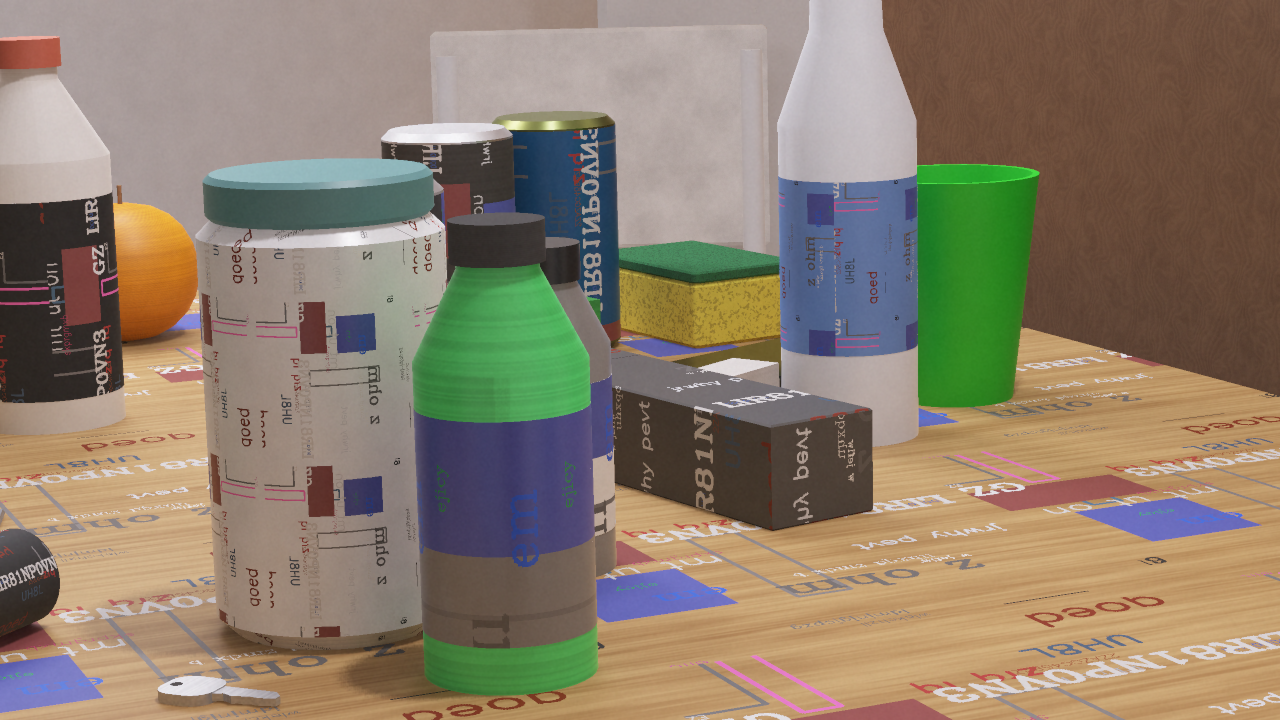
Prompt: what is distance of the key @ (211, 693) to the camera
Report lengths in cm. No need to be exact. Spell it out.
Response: eighty-one centimetres

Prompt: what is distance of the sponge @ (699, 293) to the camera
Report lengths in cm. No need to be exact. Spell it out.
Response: one hundred thirty-eight centimetres

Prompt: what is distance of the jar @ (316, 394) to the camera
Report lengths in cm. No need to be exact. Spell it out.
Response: eighty-four centimetres

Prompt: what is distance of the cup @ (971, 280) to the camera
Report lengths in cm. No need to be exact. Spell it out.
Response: one hundred twenty centimetres

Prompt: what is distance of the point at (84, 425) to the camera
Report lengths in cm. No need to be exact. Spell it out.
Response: one hundred twenty-two centimetres

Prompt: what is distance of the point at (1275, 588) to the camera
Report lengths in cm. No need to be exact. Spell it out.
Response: ninety-one centimetres

